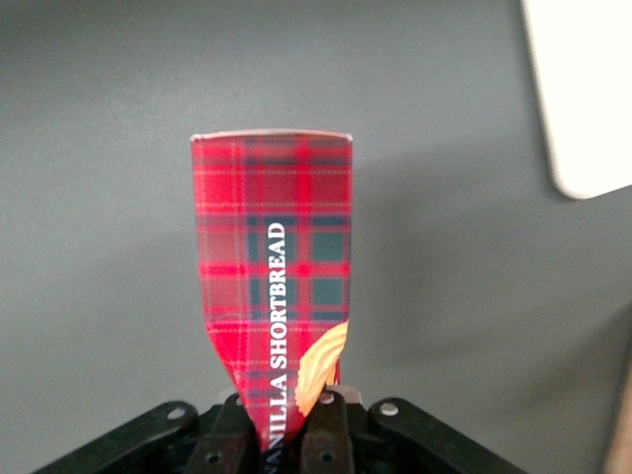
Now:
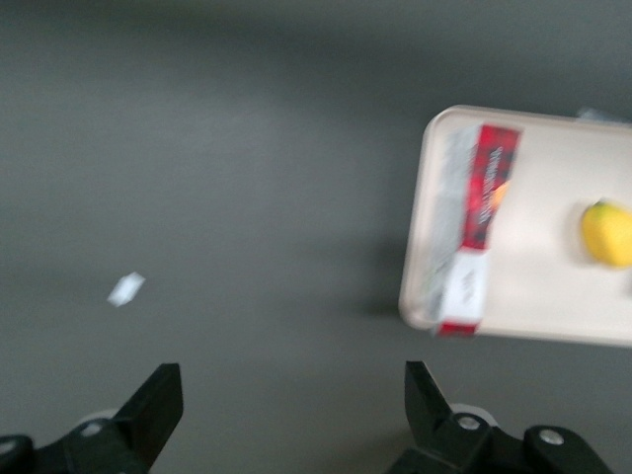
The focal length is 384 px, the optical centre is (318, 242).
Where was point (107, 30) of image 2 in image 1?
[97, 20]
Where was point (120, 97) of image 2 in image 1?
[145, 92]
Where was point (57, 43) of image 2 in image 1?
[52, 63]
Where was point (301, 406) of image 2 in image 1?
[476, 349]
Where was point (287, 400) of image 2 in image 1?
[459, 349]
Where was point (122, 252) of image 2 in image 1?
hidden
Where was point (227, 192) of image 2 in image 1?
hidden
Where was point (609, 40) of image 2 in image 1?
out of view
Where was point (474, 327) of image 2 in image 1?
out of view
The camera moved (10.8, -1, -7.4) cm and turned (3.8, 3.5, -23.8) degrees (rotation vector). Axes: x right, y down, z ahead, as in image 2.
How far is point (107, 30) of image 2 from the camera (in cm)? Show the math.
In image 1: (97, 20)
Lens distortion: small
Corrected for the turn = (97, 20) rotated by (-3.8, -3.5, 23.8) degrees = (179, -26)
Parallax in x = 179 - 107 = 72 px
Pixels from centre = 179 - 318 = -139 px
Depth = (focal length * move right - pixels from centre * move ahead) / parallax = (384 * 10.8 - (-139) * (-7.4)) / 72 = (4147.2 - 1028.6) / 72 = 3118.6 / 72 = 43.3 cm
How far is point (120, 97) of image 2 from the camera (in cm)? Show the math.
In image 1: (145, 92)
Lens distortion: small
Corrected for the turn = (145, 92) rotated by (-3.8, -3.5, 23.8) degrees = (193, 56)
Parallax in x = 193 - 120 = 73 px
Pixels from centre = 193 - 318 = -125 px
Depth = (focal length * move right - pixels from centre * move ahead) / parallax = (384 * 10.8 - (-125) * (-7.4)) / 73 = (4147.2 - 925) / 73 = 3222.2 / 73 = 44.1 cm
